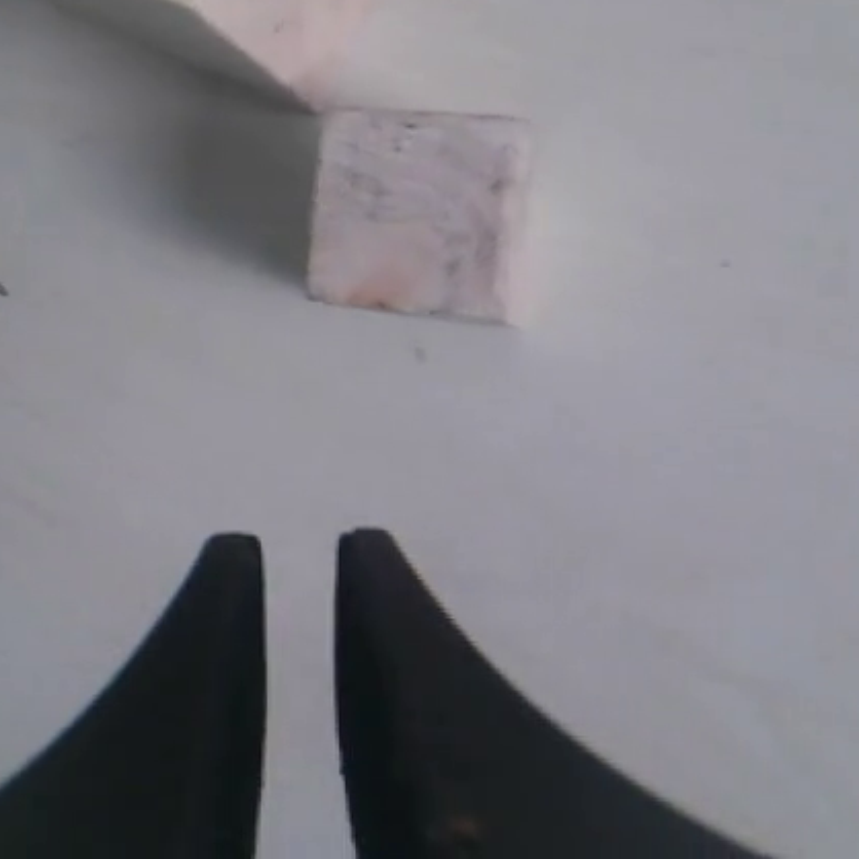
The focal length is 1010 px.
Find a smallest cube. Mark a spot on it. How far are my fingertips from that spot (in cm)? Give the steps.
Where the fingertips would meet: at (299, 609), depth ≈ 12.0 cm
Smallest cube: at (420, 206), depth ≈ 19.5 cm
Ahead = object depth − fingertip depth = 19.5 − 12.0 = 7.5 cm
Right of the fingertips ≈ 2.4 cm
Down from the fingertips ≈ -5.7 cm
Straight-line distance = √(ahead² + right² + down²) = √(7.5² + 2.4² + (-5.7)²) = 9.7 cm
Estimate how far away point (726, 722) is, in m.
0.213
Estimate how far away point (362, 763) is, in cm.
9.7
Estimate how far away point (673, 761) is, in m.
0.216
